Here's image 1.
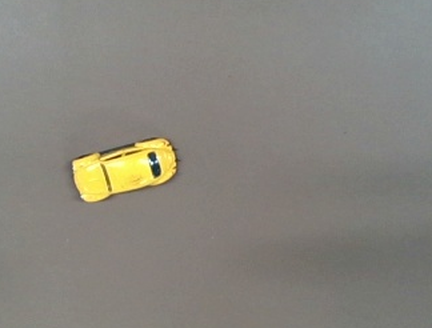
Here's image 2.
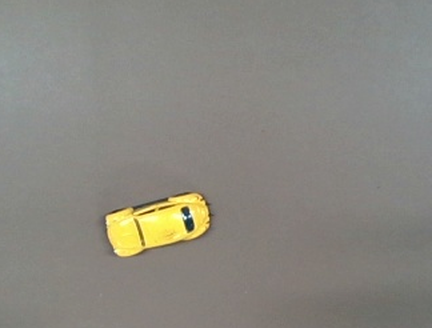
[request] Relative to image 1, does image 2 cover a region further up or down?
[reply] up
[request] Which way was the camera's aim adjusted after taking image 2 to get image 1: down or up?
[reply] down
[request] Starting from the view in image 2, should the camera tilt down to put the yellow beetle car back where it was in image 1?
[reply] yes
